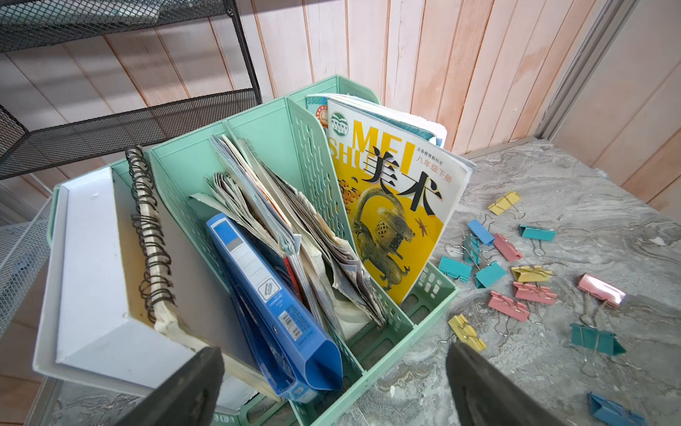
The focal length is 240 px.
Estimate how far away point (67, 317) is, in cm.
14.2
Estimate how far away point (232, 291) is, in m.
0.25
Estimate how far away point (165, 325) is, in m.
0.12
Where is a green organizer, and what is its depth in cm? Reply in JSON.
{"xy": [284, 135], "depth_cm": 32.1}
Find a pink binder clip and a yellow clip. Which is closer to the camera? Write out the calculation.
Pink binder clip: pixel (528, 291), depth ~ 37.7 cm
Yellow clip: pixel (502, 205), depth ~ 47.5 cm
Comparison: 37.7 < 47.5
Answer: pink binder clip
